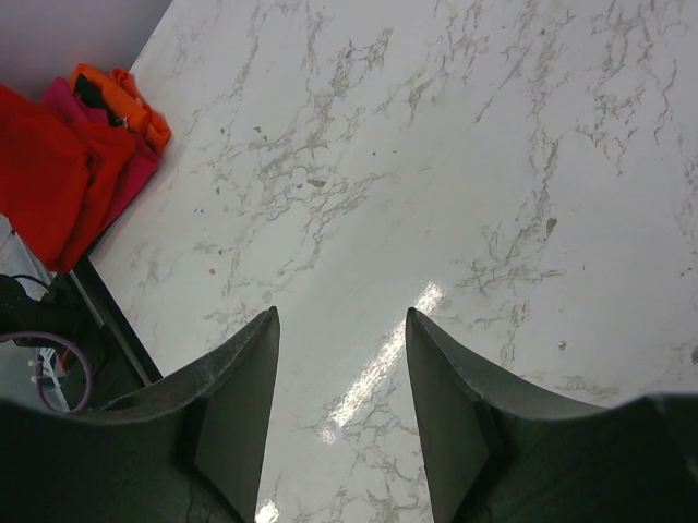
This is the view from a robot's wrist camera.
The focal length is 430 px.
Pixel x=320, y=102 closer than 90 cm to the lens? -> Yes
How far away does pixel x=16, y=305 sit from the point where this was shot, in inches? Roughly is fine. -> The depth is 20 in.
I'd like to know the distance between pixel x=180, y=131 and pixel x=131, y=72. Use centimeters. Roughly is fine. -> Close to 21 cm.
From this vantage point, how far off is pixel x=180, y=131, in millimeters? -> The camera is 603 mm from pixel x=180, y=131.
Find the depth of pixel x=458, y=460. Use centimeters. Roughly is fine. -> I'd estimate 8 cm.
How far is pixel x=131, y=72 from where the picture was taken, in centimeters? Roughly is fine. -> That's 70 cm.
